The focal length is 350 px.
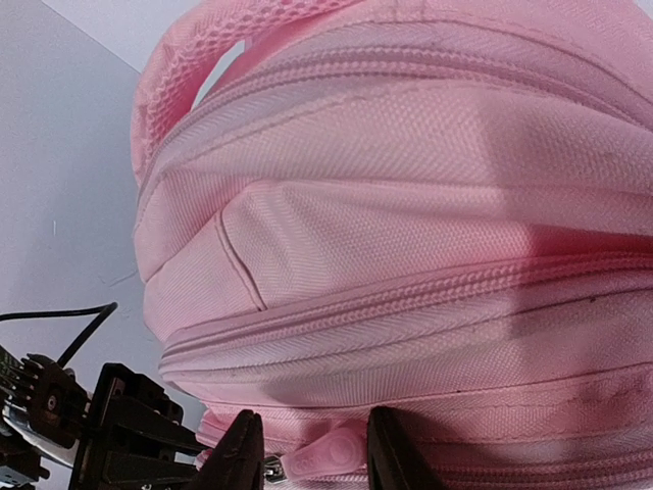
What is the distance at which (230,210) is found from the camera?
0.286 ft

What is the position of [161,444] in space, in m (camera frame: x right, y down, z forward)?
(-0.090, 0.113, 0.165)

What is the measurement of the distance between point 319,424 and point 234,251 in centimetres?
5.5

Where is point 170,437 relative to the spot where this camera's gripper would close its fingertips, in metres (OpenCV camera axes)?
(-0.086, 0.057, 0.072)

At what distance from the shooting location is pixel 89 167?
57.6 cm

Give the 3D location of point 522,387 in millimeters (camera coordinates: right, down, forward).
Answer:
(44, 30, 63)

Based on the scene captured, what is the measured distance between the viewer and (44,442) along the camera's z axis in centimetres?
13.2

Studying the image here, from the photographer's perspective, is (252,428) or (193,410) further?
(193,410)

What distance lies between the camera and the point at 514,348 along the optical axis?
6.1cm

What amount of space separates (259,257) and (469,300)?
50 mm

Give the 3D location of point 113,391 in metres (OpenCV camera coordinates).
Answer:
(-0.132, 0.093, 0.186)

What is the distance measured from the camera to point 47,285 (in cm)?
51.1

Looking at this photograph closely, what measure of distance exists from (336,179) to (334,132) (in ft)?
0.04

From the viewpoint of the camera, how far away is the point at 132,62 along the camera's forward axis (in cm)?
61.9

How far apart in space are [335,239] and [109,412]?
0.19m

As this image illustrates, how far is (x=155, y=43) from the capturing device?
1.810 feet

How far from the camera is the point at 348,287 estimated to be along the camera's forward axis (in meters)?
0.08

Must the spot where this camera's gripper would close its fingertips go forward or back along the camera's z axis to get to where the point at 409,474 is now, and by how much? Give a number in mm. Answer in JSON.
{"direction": "back", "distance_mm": 32}

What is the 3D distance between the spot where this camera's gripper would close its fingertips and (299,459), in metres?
0.01

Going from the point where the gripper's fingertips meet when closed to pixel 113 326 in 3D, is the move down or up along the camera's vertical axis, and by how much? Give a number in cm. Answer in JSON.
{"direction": "down", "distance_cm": 10.5}

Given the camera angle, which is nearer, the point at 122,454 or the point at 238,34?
the point at 238,34

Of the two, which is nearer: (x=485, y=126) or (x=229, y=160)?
(x=485, y=126)

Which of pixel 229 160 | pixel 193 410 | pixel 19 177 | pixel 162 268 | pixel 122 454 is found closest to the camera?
pixel 229 160

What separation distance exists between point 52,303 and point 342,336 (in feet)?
2.19

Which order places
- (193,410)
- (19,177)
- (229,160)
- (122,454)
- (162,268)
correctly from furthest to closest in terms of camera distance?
(193,410) → (19,177) → (122,454) → (162,268) → (229,160)

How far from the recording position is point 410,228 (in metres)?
0.07

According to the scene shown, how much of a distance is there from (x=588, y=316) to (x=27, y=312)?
28.69 inches
